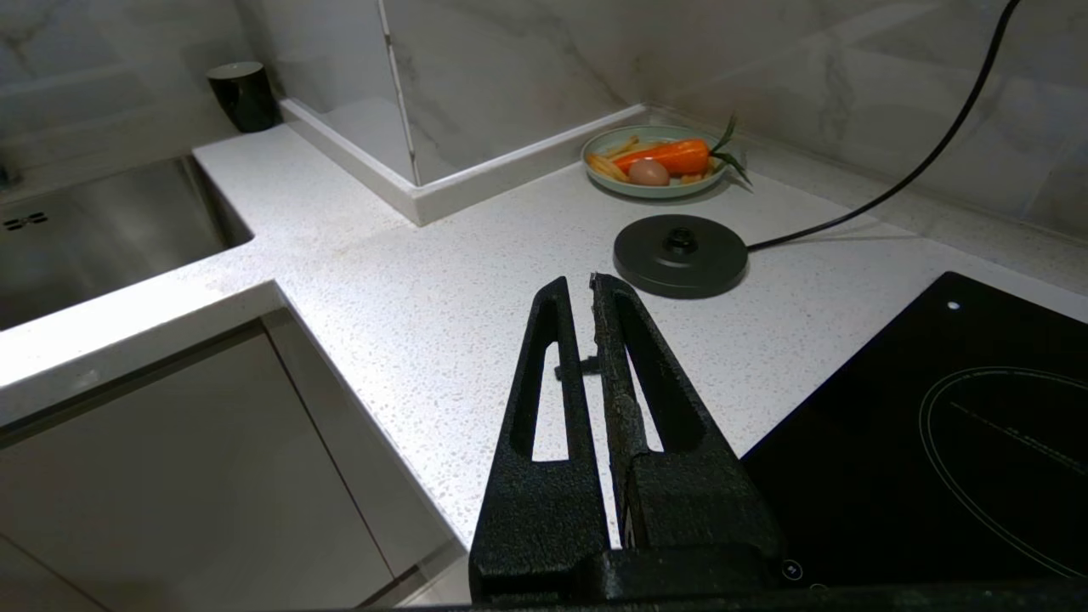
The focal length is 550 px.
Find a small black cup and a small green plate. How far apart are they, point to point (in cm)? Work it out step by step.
Small black cup: at (240, 79), depth ~ 89.7 cm
Small green plate: at (651, 133), depth ~ 81.6 cm
Difference across the image ~ 67.0 cm
Depth difference = 89.7 - 81.6 = 8.1 cm
Total distance = sqrt(difference across the image**2 + depth difference**2) = sqrt(67.0**2 + 8.1**2) = 67.5 cm
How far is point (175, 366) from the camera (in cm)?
60.4
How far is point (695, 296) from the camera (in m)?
0.547
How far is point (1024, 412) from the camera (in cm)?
41.3
